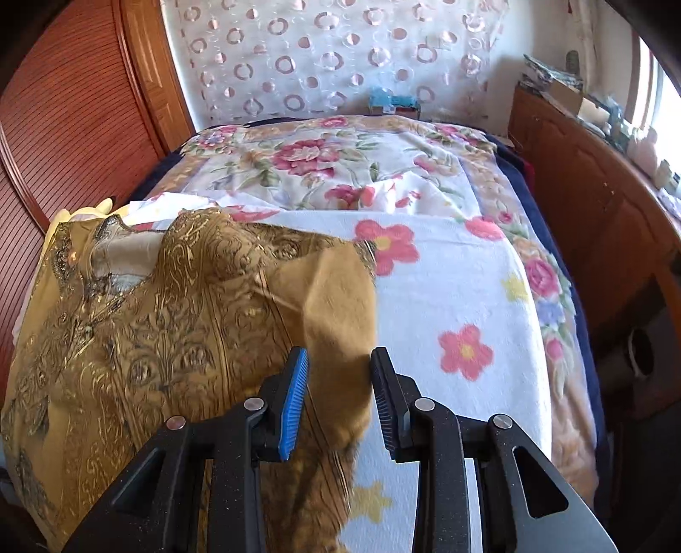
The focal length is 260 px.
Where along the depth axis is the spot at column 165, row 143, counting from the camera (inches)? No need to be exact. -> 35
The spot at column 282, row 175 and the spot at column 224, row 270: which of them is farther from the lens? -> spot at column 282, row 175
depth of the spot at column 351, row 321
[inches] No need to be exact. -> 5
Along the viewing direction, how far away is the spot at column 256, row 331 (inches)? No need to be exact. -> 5
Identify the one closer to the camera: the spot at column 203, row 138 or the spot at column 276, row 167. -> spot at column 276, row 167
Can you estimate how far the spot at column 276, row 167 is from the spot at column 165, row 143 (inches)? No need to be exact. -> 29
